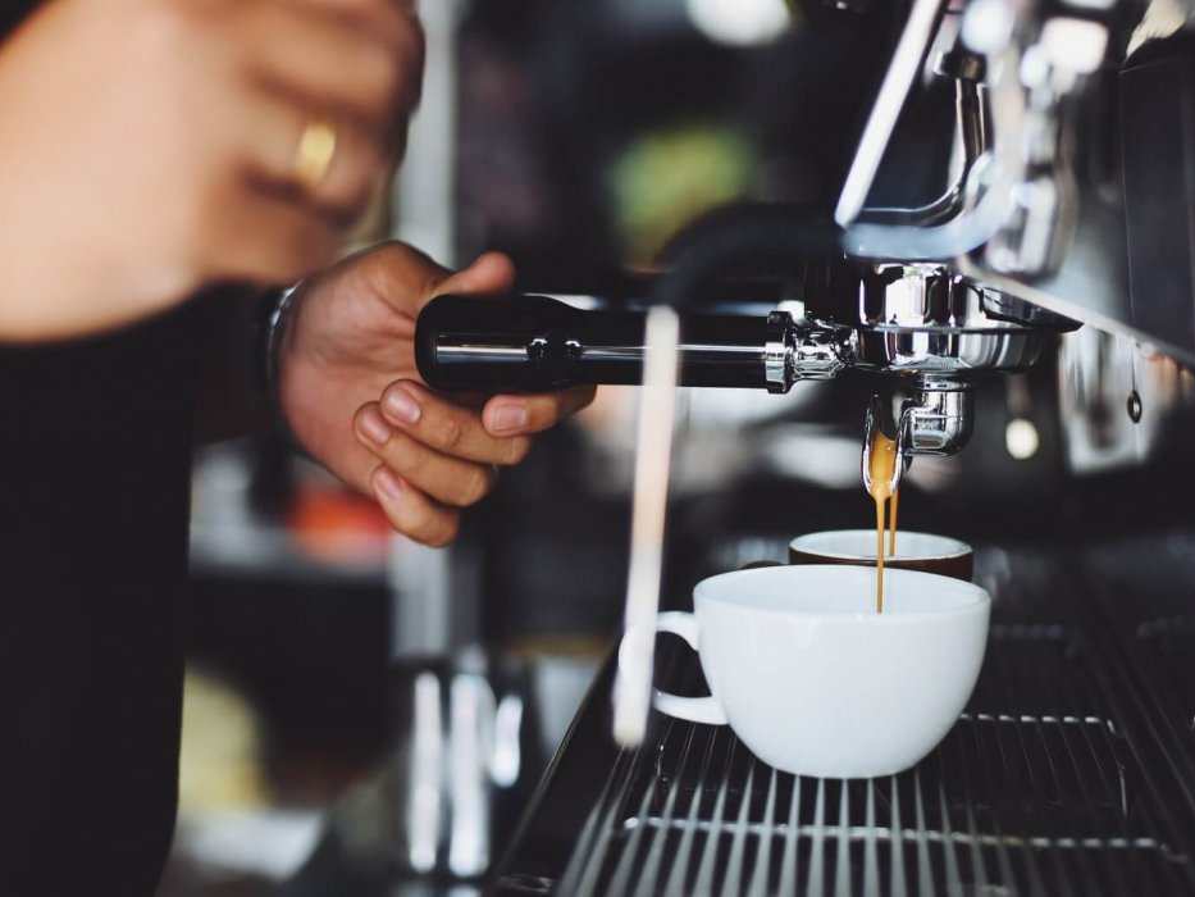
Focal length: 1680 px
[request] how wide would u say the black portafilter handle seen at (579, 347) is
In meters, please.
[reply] 0.027
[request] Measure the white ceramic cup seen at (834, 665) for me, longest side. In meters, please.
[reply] 0.103
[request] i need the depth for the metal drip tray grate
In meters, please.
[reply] 0.512
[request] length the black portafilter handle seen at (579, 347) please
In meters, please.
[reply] 0.136
